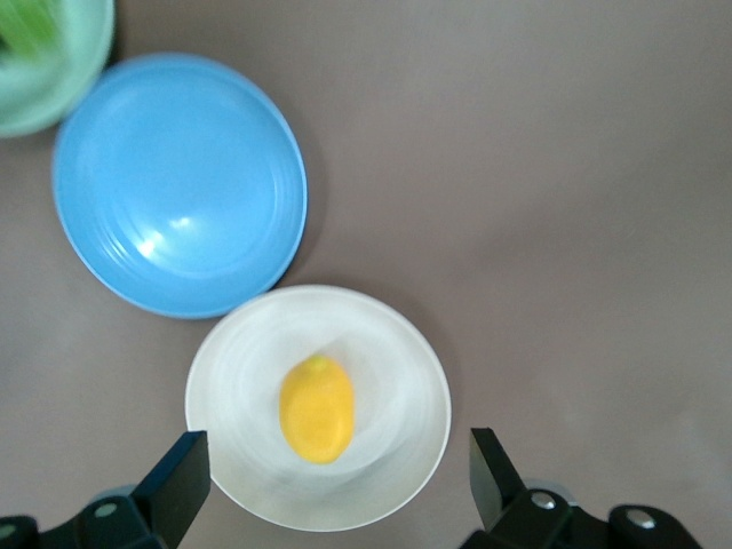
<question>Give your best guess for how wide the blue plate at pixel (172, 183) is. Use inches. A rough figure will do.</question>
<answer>Approximately 8 inches</answer>
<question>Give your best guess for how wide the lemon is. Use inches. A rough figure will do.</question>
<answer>Approximately 2 inches</answer>
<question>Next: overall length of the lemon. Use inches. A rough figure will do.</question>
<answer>Approximately 3 inches</answer>
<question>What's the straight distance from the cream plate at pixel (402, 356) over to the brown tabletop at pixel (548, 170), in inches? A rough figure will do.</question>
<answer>Approximately 8 inches</answer>
